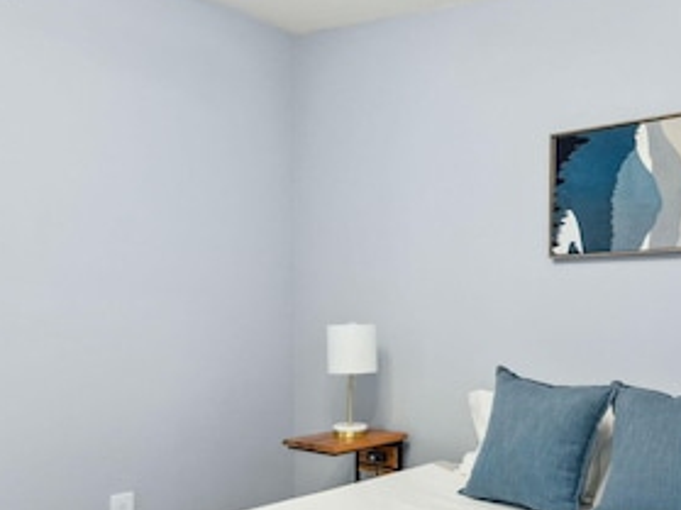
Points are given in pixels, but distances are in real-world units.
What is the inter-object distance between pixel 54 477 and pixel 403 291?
148cm

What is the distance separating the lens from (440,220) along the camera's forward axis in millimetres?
3174

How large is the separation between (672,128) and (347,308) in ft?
5.52

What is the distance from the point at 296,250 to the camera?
375cm

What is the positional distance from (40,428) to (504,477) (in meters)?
1.66

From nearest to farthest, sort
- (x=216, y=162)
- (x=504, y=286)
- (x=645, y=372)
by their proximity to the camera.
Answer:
(x=645, y=372), (x=504, y=286), (x=216, y=162)

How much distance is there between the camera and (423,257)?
3226 millimetres

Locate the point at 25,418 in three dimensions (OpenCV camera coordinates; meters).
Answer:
(-1.05, 0.58, 2.85)

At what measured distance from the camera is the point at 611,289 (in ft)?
8.54

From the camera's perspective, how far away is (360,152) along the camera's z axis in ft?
11.5

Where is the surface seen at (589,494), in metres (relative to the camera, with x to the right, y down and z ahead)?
(0.82, 0.79, 2.29)

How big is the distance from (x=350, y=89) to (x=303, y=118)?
31 cm

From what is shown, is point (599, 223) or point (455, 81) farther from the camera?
point (455, 81)

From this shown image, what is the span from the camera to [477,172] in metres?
3.06

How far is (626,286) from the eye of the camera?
2.56m

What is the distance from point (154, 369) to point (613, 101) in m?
2.10

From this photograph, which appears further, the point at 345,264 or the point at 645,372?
the point at 345,264

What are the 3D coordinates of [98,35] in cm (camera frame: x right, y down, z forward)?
(-86, -81, 312)

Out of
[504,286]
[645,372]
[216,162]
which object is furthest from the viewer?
[216,162]

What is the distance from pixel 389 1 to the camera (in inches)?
127

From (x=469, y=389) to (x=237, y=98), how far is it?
1.68 meters

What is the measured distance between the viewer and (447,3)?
3174 mm
